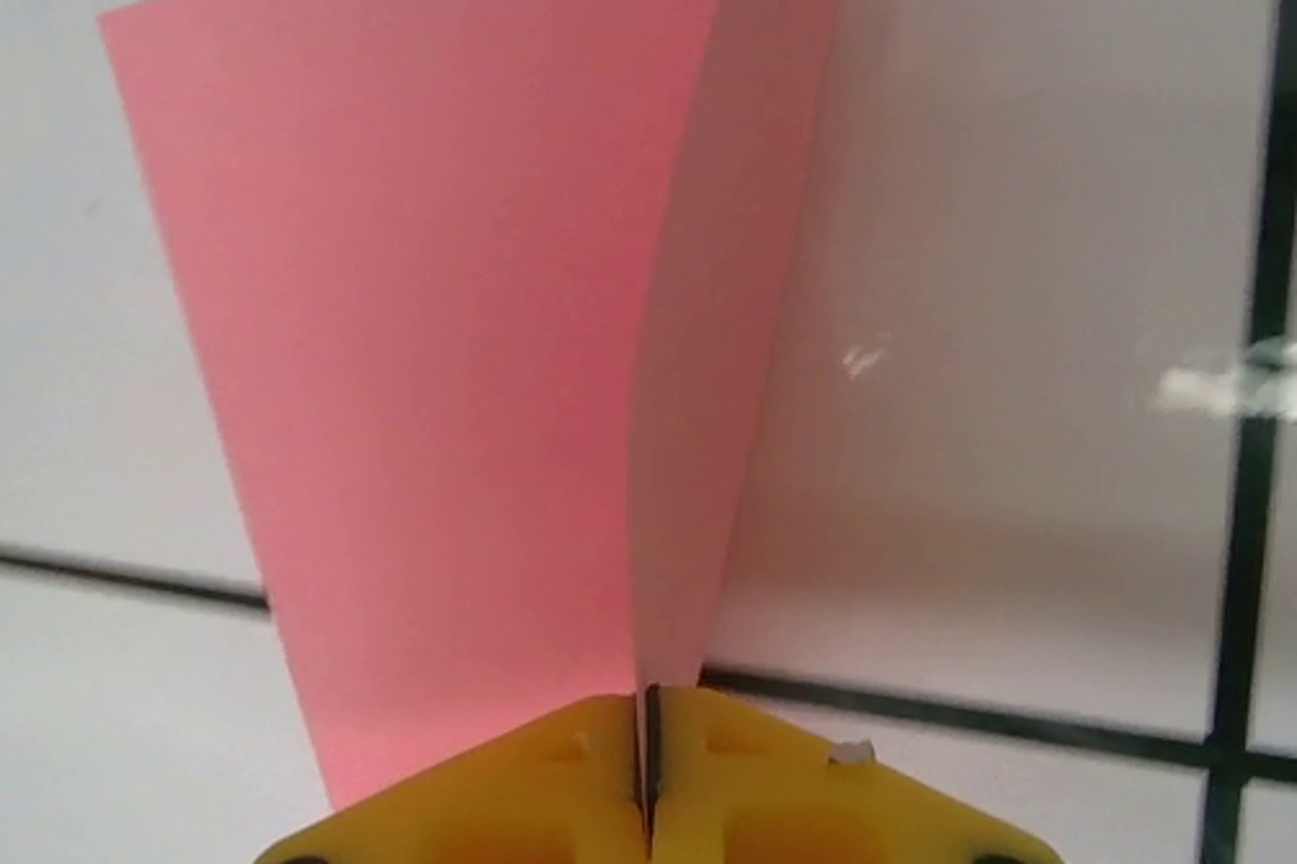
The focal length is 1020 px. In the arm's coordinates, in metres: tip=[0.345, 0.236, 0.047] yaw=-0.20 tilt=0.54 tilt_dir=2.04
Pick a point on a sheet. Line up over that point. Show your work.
Sheet: pixel (447, 313)
Going straight down, the gripper lands at: (743, 640)
Error right in the picture ≈ -0.035 m
Error up in the picture ≈ 0.041 m
Picture right, in the arm's axes = (cos(yaw), sin(yaw)) = (cos(-0.20), sin(-0.20)) = (0.980, -0.199)
Picture up, in the arm's axes = (-sin(yaw), cos(yaw)) = (0.199, 0.980)
Move = error right · picture right + error up · picture up = -0.035 · (0.980, -0.199) + 0.041 · (0.199, 0.980) = (-0.026, 0.047) m
New position = tip + move = (0.345, 0.236) + (-0.026, 0.047) = (0.319, 0.283) m
Length of the move = √((-0.026)² + 0.047²) = 0.054 m
Lined up before moving (within 0.02 m)? 0.054 ≥ 0.02, so no
